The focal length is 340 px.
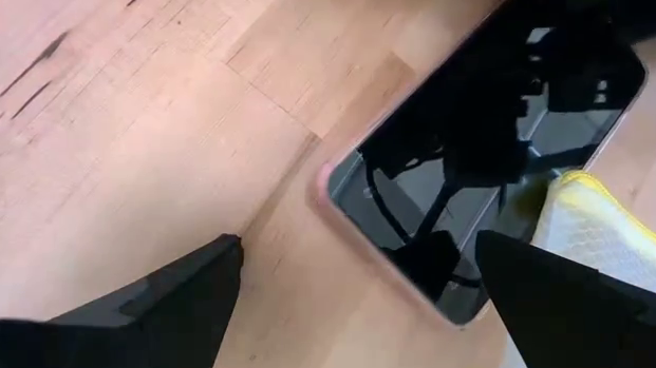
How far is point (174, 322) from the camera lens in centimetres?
6.8

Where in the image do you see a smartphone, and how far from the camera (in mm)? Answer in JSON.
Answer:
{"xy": [471, 180], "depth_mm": 130}

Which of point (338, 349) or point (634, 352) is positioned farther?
point (338, 349)

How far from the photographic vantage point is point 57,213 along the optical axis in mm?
97

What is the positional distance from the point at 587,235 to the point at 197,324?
0.139m

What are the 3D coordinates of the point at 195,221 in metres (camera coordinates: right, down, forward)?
(-0.041, 0.012, 0.107)

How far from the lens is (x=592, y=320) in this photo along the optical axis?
2.54 inches

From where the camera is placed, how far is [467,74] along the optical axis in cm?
13.6

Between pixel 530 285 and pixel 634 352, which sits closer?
pixel 634 352

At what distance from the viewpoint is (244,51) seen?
117 mm

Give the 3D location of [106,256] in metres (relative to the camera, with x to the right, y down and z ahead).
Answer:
(-0.064, 0.021, 0.099)

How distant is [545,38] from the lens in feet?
0.474

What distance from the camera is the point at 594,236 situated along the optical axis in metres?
0.128

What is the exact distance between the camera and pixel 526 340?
0.273 ft

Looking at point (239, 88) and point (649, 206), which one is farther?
point (649, 206)

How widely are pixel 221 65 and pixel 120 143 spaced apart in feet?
0.131

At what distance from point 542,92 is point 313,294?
0.125m

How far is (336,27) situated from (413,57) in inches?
1.27
